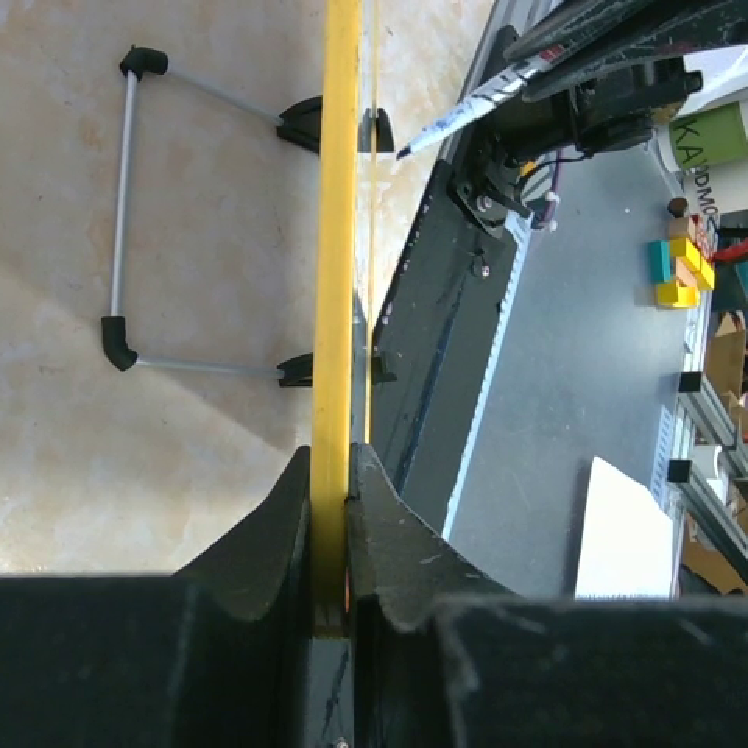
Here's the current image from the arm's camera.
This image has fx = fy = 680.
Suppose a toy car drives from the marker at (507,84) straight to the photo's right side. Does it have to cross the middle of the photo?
no
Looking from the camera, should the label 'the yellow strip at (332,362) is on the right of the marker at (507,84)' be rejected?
yes
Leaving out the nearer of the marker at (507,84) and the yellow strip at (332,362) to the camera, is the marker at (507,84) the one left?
yes
